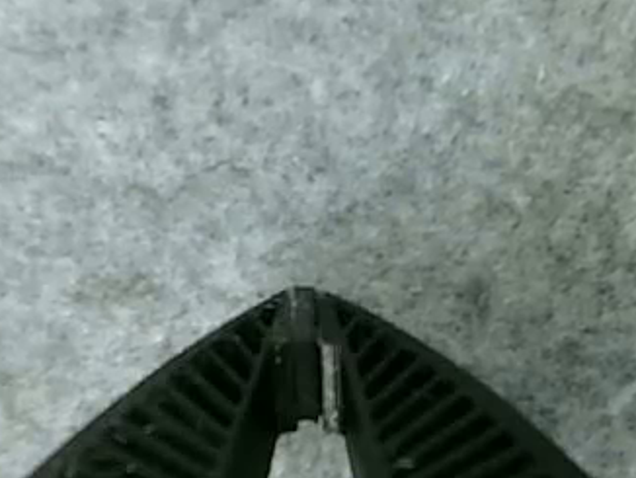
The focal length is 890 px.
- Pick the nearer of the spot at pixel (430, 445) and the spot at pixel (94, 205). Tell me briefly.
- Should be the spot at pixel (430, 445).
- depth from camera for the spot at pixel (551, 176)
Roughly is fine. Tell me briefly.
- Depth: 132 mm.
- Depth to the spot at pixel (576, 264), please. Roughly is fine. Tell me briefly.
- Somewhere near 136 mm.
- How far does the camera sit from the spot at pixel (157, 143)? Roughly is fine. Tell me briefly.
- Roughly 132 mm from the viewpoint.
- Camera distance of the spot at pixel (432, 393)? Roughly is fine. Tell me briefly.
- About 104 mm from the camera.
- Tell me the distance between the camera and the spot at pixel (147, 94). Roughly is fine. Tell me briefly.
- Somewhere near 130 mm.
